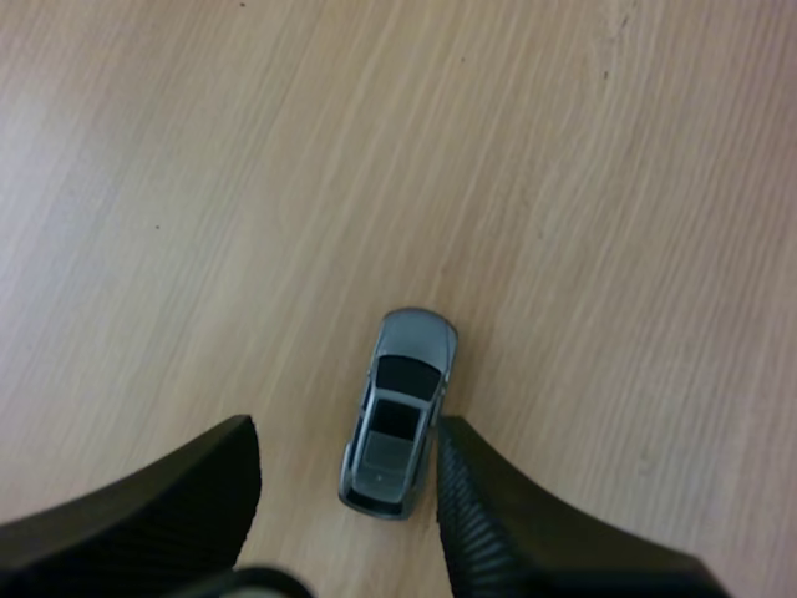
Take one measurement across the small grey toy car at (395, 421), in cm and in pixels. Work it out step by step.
Physical size: about 6.5 cm
Opposite edges: (372, 514), (423, 310)
Apparent size = sqrt((423 - 372)^2 + (514 - 310)^2) = 210 px
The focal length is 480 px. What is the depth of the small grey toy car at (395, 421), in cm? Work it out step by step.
Depth = focal length * physical size / apparent size = 480 * 6.5 / 210 = 14.9 cm
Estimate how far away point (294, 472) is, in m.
0.17
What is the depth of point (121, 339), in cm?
18.4
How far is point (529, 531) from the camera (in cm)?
7.1
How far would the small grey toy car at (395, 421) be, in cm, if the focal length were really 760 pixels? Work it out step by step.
Depth = focal length * physical size / apparent size = 760 * 6.5 / 210 = 23.5 cm
